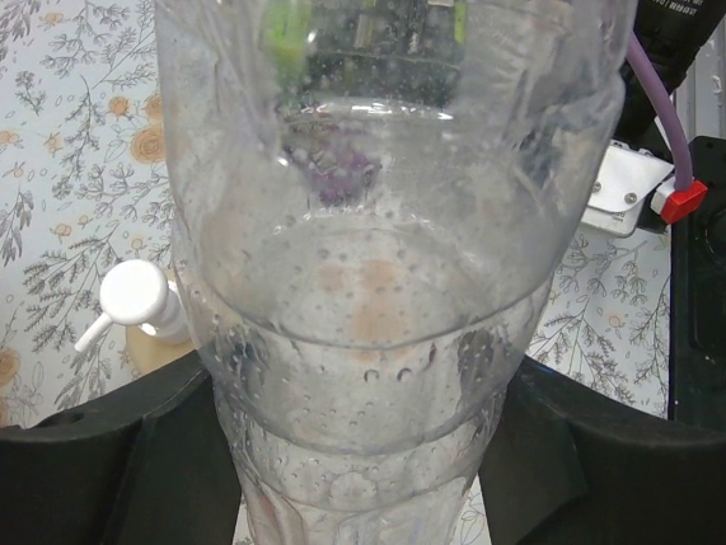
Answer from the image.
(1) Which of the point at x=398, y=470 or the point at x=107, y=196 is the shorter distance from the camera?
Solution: The point at x=398, y=470.
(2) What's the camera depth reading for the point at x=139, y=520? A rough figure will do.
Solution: Approx. 7cm.
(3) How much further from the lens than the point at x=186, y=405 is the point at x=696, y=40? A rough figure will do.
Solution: Approx. 18cm.
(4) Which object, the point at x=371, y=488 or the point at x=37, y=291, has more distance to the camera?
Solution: The point at x=37, y=291.
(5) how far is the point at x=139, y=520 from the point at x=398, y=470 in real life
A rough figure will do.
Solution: Approx. 5cm.
